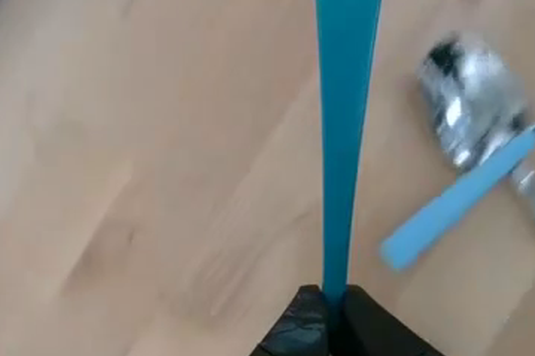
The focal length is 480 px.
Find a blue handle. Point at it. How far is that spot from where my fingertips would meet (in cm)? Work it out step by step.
Where the fingertips would meet: at (323, 315), depth: about 11.0 cm
Blue handle: at (444, 210), depth: about 20.9 cm
Forward = object depth - fingertip depth = 20.9 - 11.0 = 9.9 cm
Right of the fingertips: about 6.2 cm
Down from the fingertips: about -2.8 cm
Total distance = sqrt(forward^2 + right^2 + down^2) = sqrt(9.9^2 + 6.2^2 + (-2.8)^2) = 12.0 cm
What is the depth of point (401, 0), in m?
0.218
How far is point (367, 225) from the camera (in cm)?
22.2
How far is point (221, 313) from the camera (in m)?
0.230
